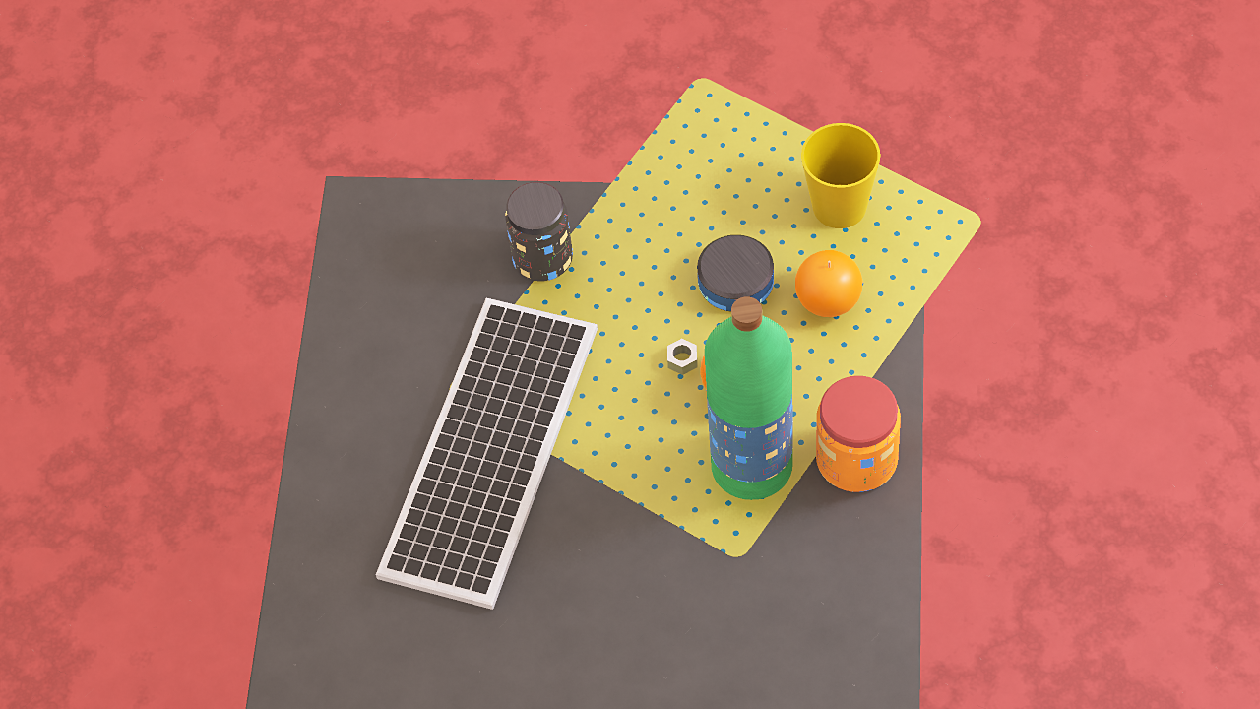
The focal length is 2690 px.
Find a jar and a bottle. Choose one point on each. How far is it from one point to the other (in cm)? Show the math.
Jar: pixel (538, 231), depth ≈ 294.1 cm
Bottle: pixel (749, 403), depth ≈ 269.3 cm
Offset in the image plane ≈ 28.5 cm
Depth offset = 294.1 - 269.3 = 24.8 cm
Distance = √(offset in the image plane² + depth offset²) = √(28.5² + 24.8²) = 37.8 cm
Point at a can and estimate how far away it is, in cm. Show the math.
Pixel: (734, 271)
Edges: (697, 272), (773, 272)
Size in the image = 773 - 697 = 76 px
Real size ≈ 8.4 cm
Distance from the camera = focal length · real size / size in the image = 2690 · 8.4 / 76 = 297.3 cm
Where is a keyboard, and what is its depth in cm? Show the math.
Pixel: (487, 454)
Edges: (433, 431), (543, 472)
Size in the image = √((543 - 433)² + (472 - 431)²) = 117 px
Real size ≈ 13.0 cm
Distance from the camera = focal length · real size / size in the image = 2690 · 13.0 / 117 = 298.9 cm
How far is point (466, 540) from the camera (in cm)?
284.3
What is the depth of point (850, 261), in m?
2.95
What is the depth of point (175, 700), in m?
3.75
